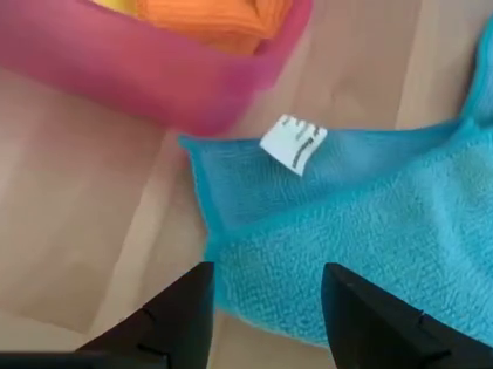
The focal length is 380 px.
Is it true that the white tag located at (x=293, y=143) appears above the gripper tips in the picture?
yes
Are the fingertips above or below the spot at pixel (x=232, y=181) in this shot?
below
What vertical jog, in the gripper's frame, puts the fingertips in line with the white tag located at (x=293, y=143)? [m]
up: 0.030
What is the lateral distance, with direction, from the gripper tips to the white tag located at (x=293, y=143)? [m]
right: 0.012
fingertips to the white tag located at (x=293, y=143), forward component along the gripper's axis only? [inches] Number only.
2.3
